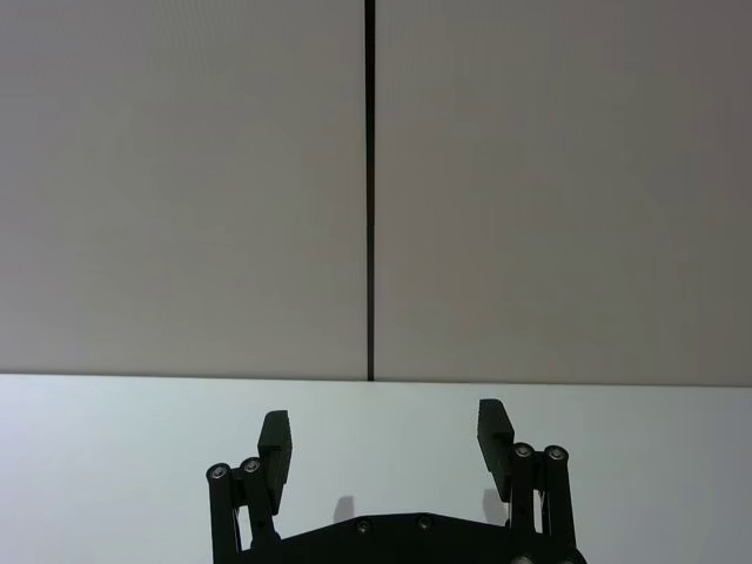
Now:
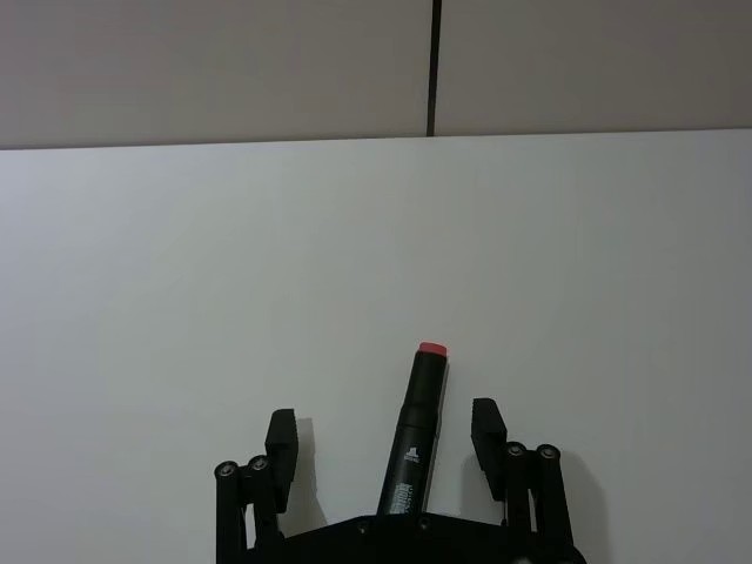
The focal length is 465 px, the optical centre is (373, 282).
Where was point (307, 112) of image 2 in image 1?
[262, 359]
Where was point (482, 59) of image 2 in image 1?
[409, 336]
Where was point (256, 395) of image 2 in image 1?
out of view
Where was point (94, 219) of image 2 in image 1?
[52, 451]
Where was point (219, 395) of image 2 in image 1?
out of view
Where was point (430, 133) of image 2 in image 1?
[371, 378]
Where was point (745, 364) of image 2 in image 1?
out of view
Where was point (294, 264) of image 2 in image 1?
hidden
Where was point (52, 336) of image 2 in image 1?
out of view
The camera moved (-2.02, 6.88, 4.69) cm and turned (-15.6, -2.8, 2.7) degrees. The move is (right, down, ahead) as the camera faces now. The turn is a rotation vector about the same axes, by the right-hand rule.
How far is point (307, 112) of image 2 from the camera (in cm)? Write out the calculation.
In image 1: (262, 359)
Lens distortion: small
Corrected for the turn = (262, 359) rotated by (15.6, 2.8, -2.7) degrees = (287, 236)
Shift in y = 236 - 112 = 124 px
Pixels from centre = 236 - 282 = -46 px
Depth = (focal length * move down - pixels from centre * move ahead) / shift = (465 * 6.88 - (-46) * 4.69) / 124 = (3199.2 - (-215.74)) / 124 = 3414.94 / 124 = 27.5 cm
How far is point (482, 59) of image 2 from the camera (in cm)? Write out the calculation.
In image 1: (409, 336)
Lens distortion: small
Corrected for the turn = (409, 336) rotated by (15.6, 2.8, -2.7) degrees = (432, 206)
Shift in y = 206 - 59 = 147 px
Pixels from centre = 206 - 282 = -76 px
Depth = (focal length * move down - pixels from centre * move ahead) / shift = (465 * 6.88 - (-76) * 4.69) / 147 = (3199.2 - (-356.44)) / 147 = 3555.64 / 147 = 24.2 cm
